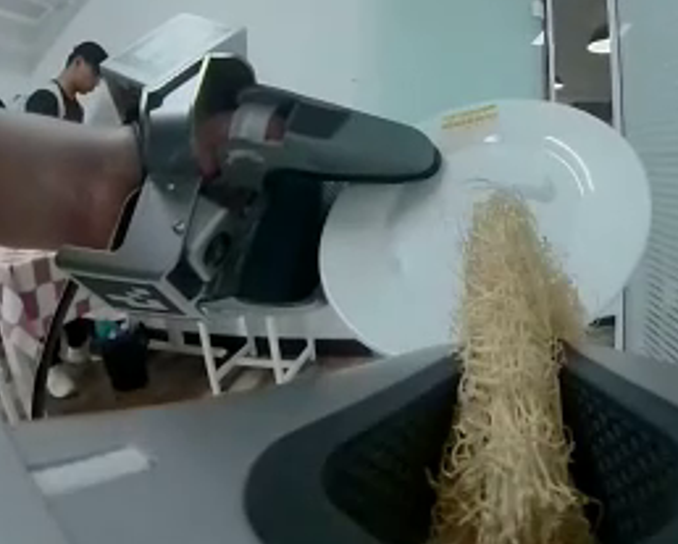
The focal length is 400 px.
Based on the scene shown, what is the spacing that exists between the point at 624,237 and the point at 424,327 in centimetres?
9.0

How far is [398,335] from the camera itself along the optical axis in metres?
0.169

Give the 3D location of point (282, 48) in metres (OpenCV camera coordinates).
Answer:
(-0.353, -1.069, 1.893)

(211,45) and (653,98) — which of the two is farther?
(653,98)

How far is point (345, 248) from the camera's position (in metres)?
0.205

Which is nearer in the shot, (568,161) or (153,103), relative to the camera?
(568,161)

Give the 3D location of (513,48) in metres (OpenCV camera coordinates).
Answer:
(0.766, -1.051, 1.557)

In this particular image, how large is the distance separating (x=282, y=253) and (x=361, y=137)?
7.7 cm

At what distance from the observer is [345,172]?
201 millimetres

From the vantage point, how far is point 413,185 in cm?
21.0

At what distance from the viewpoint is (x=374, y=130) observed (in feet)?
0.648

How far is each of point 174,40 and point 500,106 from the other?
192mm

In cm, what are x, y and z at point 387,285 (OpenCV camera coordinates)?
(2.2, 0.6, 19.1)

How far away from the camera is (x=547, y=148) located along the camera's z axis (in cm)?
17.0

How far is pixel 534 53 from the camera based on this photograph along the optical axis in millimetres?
1535

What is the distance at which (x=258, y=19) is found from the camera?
6.217 feet

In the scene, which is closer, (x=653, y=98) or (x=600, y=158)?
(x=600, y=158)

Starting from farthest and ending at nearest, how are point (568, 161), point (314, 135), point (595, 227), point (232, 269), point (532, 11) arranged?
point (532, 11), point (232, 269), point (314, 135), point (568, 161), point (595, 227)

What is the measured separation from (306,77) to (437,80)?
2.152 feet

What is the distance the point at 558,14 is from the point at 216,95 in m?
2.035

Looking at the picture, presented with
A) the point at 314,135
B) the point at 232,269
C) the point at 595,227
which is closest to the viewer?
the point at 595,227

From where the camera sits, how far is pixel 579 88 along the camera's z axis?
5.147 feet

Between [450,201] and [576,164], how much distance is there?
2.63 inches
